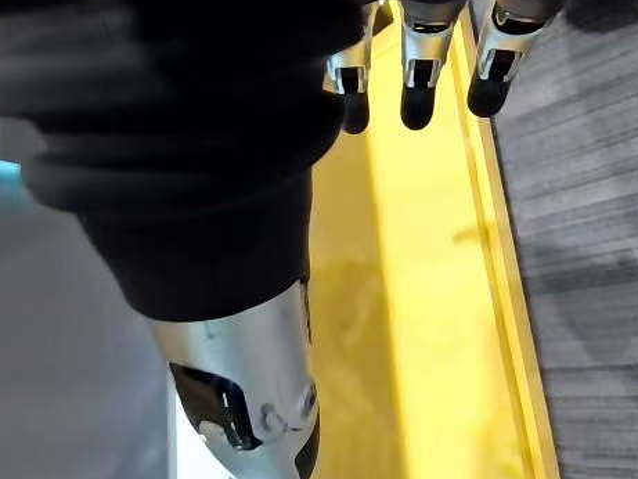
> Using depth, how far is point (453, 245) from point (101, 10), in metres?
About 0.453m.
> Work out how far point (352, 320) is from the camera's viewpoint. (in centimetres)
About 53.5cm.
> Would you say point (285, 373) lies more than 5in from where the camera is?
No.
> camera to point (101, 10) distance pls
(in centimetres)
About 4.0cm.
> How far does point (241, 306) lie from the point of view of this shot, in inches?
About 2.4in.
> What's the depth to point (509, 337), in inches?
About 16.3in.
